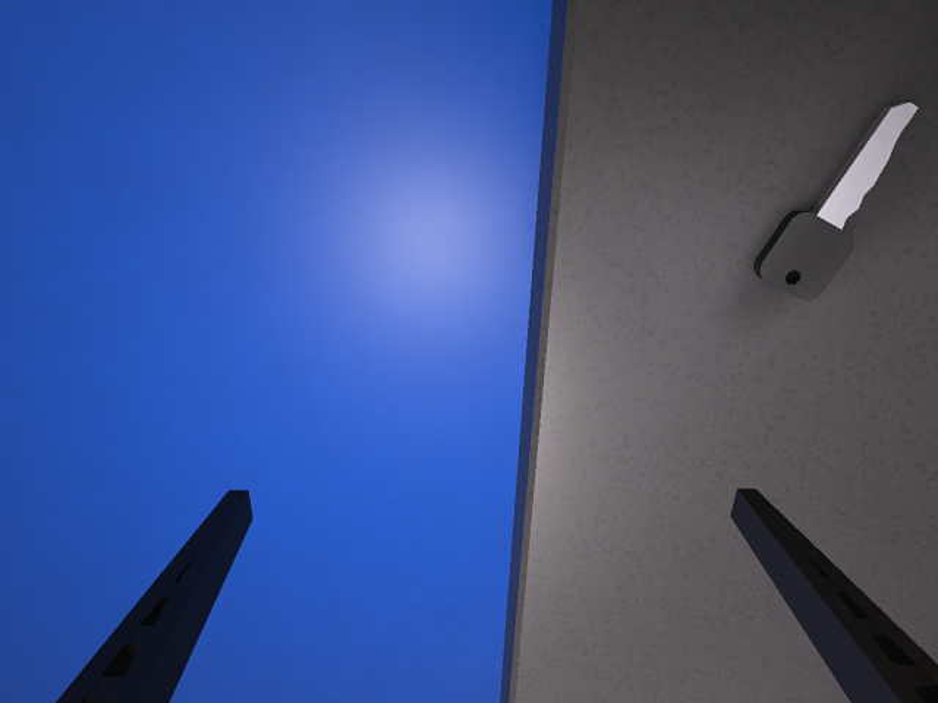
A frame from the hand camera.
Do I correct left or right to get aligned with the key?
The key is positioned to the gripper's right.
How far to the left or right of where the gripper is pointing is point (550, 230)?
The off-center distance of point (550, 230) from the gripper centerline is 0.7 inches right.
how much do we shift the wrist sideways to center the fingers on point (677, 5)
In the left-right direction, point (677, 5) is displaced from the claw by 1.7 inches right.
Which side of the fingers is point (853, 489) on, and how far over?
The horizontal offset in the image from the tool tip to point (853, 489) is 4.6 inches right.
